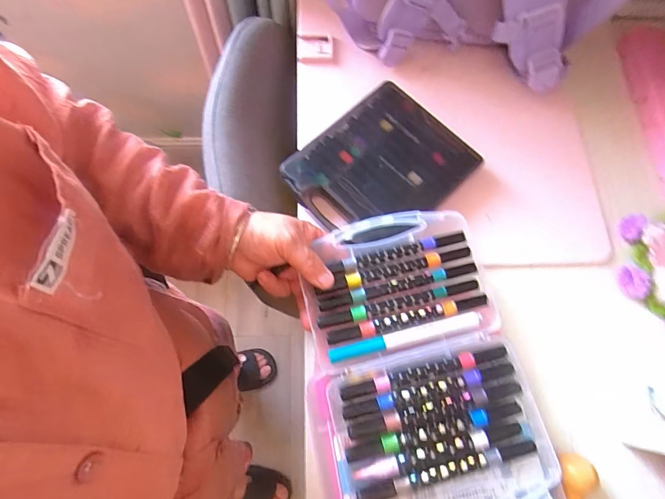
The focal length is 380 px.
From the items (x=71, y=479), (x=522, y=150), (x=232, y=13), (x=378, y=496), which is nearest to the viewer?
(x=71, y=479)

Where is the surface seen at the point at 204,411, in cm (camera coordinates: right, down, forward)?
(-11.1, 14.0, 32.7)

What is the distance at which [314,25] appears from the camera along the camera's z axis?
18.14 inches

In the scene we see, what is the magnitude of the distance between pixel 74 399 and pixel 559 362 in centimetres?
39.8

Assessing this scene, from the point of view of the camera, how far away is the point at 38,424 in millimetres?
172

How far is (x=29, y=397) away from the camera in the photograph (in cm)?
16.8

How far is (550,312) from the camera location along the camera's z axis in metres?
0.384

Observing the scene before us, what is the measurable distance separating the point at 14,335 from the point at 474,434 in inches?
12.10

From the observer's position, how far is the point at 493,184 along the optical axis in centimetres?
41.6

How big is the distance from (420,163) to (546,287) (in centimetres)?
18.1

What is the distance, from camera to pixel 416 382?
315 mm

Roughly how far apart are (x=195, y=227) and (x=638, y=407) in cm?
43.1

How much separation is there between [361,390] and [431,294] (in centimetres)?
10.3

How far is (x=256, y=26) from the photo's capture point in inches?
19.05

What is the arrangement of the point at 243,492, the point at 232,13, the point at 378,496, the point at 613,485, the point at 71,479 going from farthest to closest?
the point at 243,492, the point at 232,13, the point at 613,485, the point at 378,496, the point at 71,479

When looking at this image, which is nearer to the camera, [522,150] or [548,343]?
[548,343]

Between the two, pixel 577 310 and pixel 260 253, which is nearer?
pixel 260 253

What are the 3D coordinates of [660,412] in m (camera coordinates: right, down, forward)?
(0.300, 0.149, 0.345)

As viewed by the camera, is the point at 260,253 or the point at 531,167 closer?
the point at 260,253

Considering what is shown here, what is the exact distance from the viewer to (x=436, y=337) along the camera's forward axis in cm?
32.9

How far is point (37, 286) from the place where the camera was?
166mm

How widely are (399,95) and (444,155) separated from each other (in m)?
0.087

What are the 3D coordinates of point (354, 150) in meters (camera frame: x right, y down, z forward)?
(0.023, -0.104, 0.398)
